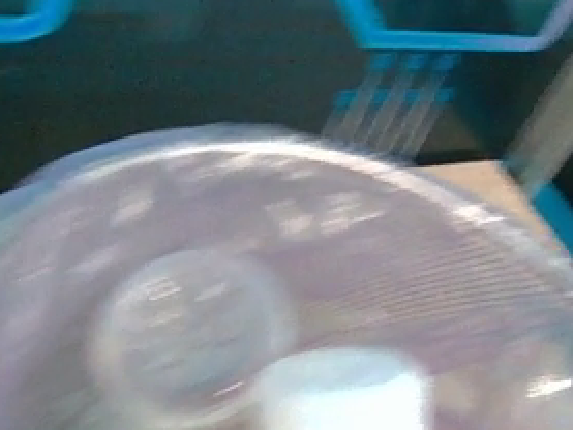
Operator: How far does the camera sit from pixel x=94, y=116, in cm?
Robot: 59.0
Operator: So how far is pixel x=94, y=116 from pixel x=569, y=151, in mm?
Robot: 516
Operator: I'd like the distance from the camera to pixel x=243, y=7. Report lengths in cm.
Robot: 57.3
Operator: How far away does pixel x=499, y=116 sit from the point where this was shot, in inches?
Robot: 32.4
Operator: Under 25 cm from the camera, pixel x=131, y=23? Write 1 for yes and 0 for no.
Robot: 0
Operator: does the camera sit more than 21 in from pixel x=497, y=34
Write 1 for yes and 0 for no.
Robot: 1
